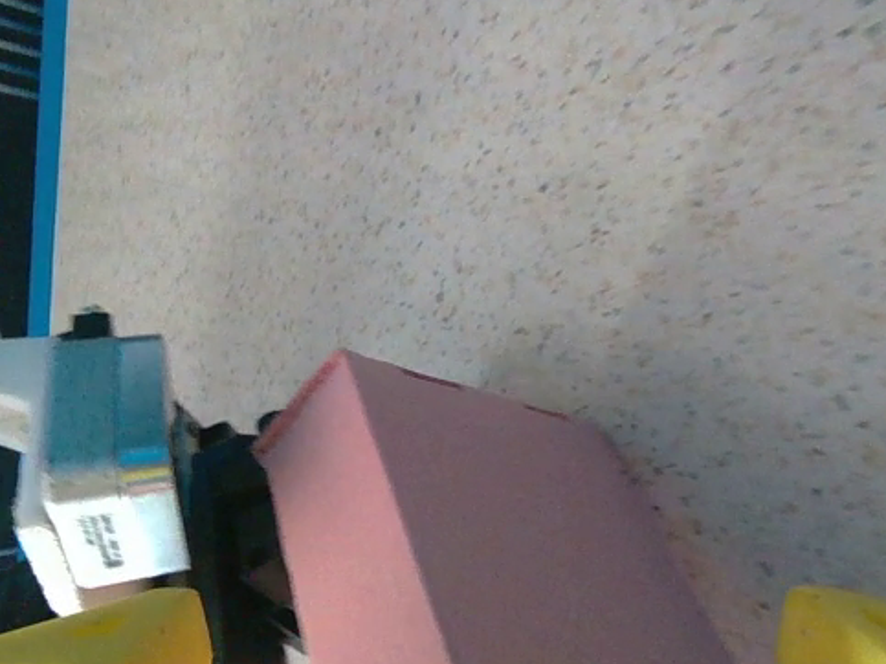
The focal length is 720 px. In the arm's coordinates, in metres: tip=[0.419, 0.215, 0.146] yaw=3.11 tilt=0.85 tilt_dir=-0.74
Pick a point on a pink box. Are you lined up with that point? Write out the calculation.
Pink box: pixel (507, 633)
Going straight down, the gripper lands at: (816, 501)
Gap right in the picture ≈ -0.025 m
Gap up in the picture ≈ -0.015 m
Picture right, in the arm's axes = (cos(yaw), sin(yaw)) = (cos(3.11), sin(3.11)) = (-1.000, 0.032)
Picture up, in the arm's axes = (-sin(yaw), cos(yaw)) = (-0.032, -1.000)
Move = gap right × picture right + gap up × picture up = -0.025 × (-1.000, 0.032) + (-0.015) × (-0.032, -1.000) = (0.025, 0.014) m
New position = tip + move = (0.419, 0.215) + (0.025, 0.014) = (0.444, 0.229) m
Distance to move = √(0.025² + 0.014²) = 0.029 m
Lined up (within 0.02 m)? 0.029 ≥ 0.02, so no
